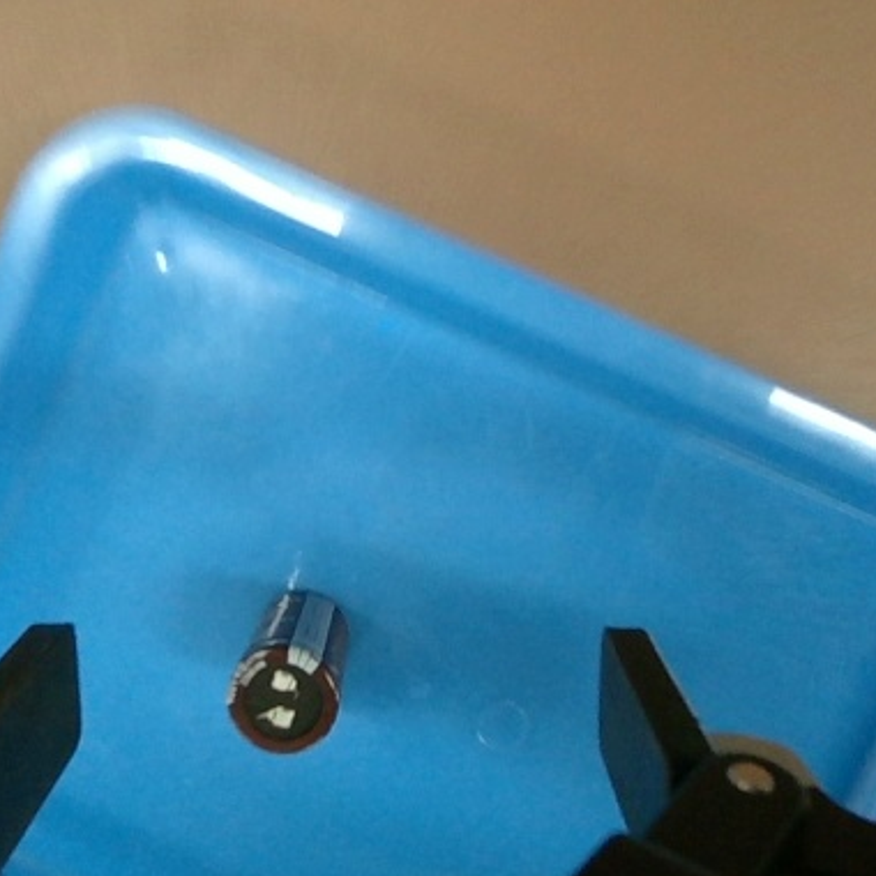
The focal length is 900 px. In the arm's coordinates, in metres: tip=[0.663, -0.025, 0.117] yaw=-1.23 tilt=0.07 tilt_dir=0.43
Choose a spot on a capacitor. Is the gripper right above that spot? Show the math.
Capacitor: at (289, 667)
Spot straight below the gripper: (364, 536)
Gap right in the image ≈ -0.017 m
Gap up in the image ≈ -0.021 m
Image right, in the arm's axes = (cos(yaw), sin(yaw)) = (cos(-1.23), sin(-1.23)) = (0.334, -0.942)
Image up, in the arm's axes = (-sin(yaw), cos(yaw)) = (0.942, 0.334)
Move = gap right × image right + gap up × image up = -0.017 × (0.334, -0.942) + (-0.021) × (0.942, 0.334) = (-0.025, 0.009) m
Target = tip + move = (0.663, -0.025) + (-0.025, 0.009) = (0.638, -0.016) m
Length of the move = √((-0.025)² + 0.009²) = 0.027 m
Lined up (within 0.02 m)? 0.027 ≥ 0.02, so no
